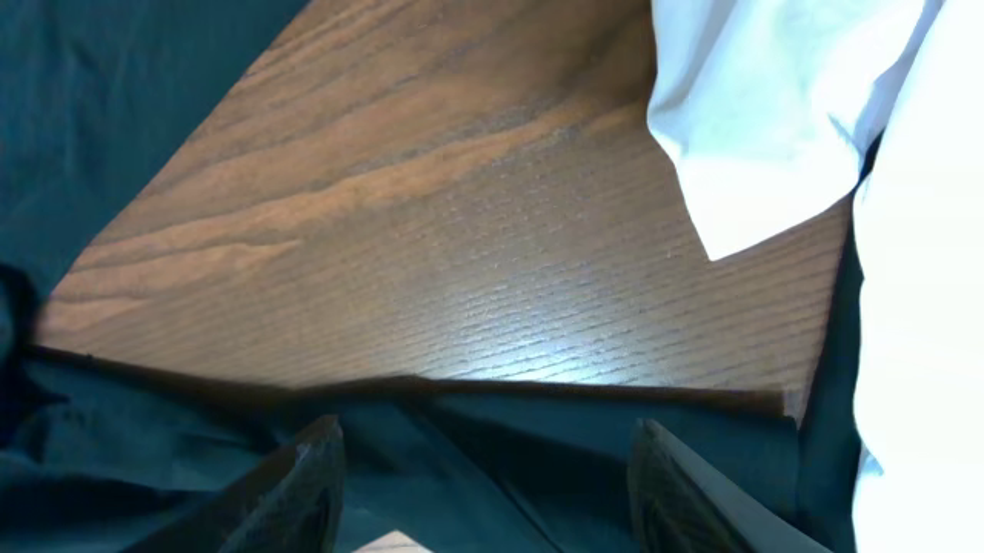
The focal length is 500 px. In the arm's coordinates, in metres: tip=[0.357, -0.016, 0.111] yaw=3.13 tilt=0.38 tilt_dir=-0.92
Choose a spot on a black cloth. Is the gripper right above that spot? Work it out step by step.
Black cloth: at (486, 469)
Going straight down, the gripper lands at: (558, 319)
Offset right in the picture ≈ -0.030 m
Offset up in the picture ≈ -0.069 m
Picture right, in the arm's axes = (cos(yaw), sin(yaw)) = (cos(3.13), sin(3.13)) = (-1.000, 0.012)
Picture up, in the arm's axes = (-sin(yaw), cos(yaw)) = (-0.012, -1.000)
Move = offset right · picture right + offset up · picture up = -0.030 · (-1.000, 0.012) + (-0.069) · (-0.012, -1.000) = (0.031, 0.069) m
New position = tip + move = (0.357, -0.016) + (0.031, 0.069) = (0.388, 0.053) m
Distance to move = √(0.031² + 0.069²) = 0.076 m
Lined up (within 0.02 m)? 0.076 ≥ 0.02, so no
